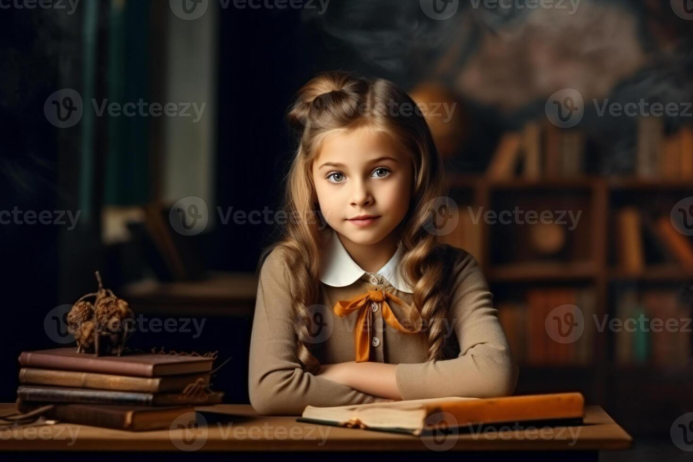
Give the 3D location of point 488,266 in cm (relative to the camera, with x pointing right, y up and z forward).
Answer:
(77, -19, 475)

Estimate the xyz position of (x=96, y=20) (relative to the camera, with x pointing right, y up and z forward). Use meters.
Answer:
(-0.97, 0.82, 3.39)

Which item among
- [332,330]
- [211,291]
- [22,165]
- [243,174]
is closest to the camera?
[332,330]

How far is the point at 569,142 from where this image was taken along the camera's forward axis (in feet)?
15.6

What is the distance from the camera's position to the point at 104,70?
3.39m

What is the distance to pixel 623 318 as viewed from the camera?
188 inches

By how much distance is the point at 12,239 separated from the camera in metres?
2.37

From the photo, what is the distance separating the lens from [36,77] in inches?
97.9

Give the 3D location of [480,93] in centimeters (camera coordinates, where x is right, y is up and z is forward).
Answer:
(78, 80, 507)

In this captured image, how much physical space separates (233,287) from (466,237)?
156cm

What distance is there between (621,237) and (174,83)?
101 inches

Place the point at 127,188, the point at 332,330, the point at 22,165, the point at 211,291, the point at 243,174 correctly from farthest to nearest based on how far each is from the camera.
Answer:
1. the point at 243,174
2. the point at 127,188
3. the point at 211,291
4. the point at 22,165
5. the point at 332,330

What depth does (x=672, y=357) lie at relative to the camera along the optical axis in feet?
15.5

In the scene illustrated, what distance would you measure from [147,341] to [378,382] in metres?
1.30

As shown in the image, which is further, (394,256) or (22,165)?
(22,165)

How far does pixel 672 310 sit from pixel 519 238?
909 millimetres

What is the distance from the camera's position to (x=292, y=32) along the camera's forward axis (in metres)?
5.02

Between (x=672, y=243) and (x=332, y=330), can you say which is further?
(x=672, y=243)

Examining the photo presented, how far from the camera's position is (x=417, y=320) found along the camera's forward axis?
186 cm

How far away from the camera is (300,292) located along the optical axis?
1.82 m

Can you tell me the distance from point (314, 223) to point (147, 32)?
2.81 meters

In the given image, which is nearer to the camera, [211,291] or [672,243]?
[211,291]

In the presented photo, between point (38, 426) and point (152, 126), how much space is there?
319 cm
